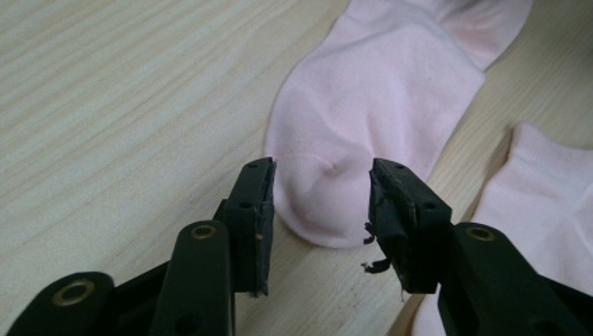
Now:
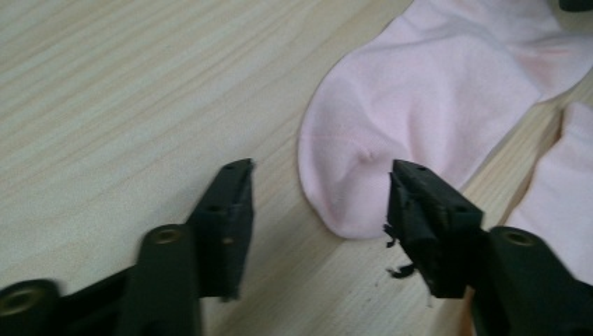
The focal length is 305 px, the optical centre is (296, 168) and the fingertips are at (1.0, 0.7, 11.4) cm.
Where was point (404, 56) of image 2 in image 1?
[353, 56]
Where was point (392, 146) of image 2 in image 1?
[354, 152]
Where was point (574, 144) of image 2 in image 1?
[519, 168]
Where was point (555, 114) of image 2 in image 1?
[506, 133]
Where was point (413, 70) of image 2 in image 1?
[364, 70]
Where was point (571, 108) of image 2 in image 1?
[520, 129]
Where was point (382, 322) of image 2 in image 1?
out of view
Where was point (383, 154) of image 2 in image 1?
[346, 163]
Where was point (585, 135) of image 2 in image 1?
[531, 157]
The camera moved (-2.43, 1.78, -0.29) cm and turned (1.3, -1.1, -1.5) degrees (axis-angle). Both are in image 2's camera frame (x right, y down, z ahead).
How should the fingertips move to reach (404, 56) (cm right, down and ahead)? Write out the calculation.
Same point in image 1: (353, 56)
Lens distortion: small
Without the rotation = (353, 56) rotated by (-1.3, 1.1, 1.5) degrees = (361, 65)
Disparity in x = 361 - 404 = -43 px
Pixels from centre = 361 - 296 = 65 px
Depth = (focal length * move right - pixels from centre * move ahead) / disparity = (305 * (-2.43) - 65 * (-0.29)) / (-43) = (-741.15 - (-18.85)) / (-43) = -722.3 / (-43) = 16.8 cm
Right of the camera = (x - centre x) * depth / focal length = (404 - 296) * 16.8 / 305 = 5.9 cm
Down from the camera = (y - centre y) * depth / focal length = (56 - 168) * 16.8 / 305 = -6.2 cm
From the fingertips = (right, down, depth) - fingertips = (5.9, -6.2, 16.8) - (1.0, 0.7, 11.4) = (4.9, -6.9, 5.4) cm
Would the fingertips close on that exact spot? no
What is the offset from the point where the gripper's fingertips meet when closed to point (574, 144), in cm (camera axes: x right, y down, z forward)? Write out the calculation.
Same point in image 1: (519, 168)
Lens distortion: small
Without the rotation = (519, 168) rotated by (-1.3, 1.1, 1.5) degrees = (528, 181)
Disparity in x = 528 - 574 = -46 px
Pixels from centre = 528 - 296 = 232 px
Depth = (focal length * move right - pixels from centre * move ahead) / disparity = (305 * (-2.43) - 232 * (-0.29)) / (-46) = (-741.15 - (-67.28)) / (-46) = -673.87 / (-46) = 14.6 cm
Right of the camera = (x - centre x) * depth / focal length = (574 - 296) * 14.6 / 305 = 13.3 cm
Down from the camera = (y - centre y) * depth / focal length = (144 - 168) * 14.6 / 305 = -1.1 cm
From the fingertips = (right, down, depth) - fingertips = (13.3, -1.1, 14.6) - (1.0, 0.7, 11.4) = (12.3, -1.8, 3.2) cm
Would the fingertips close on that exact spot? no
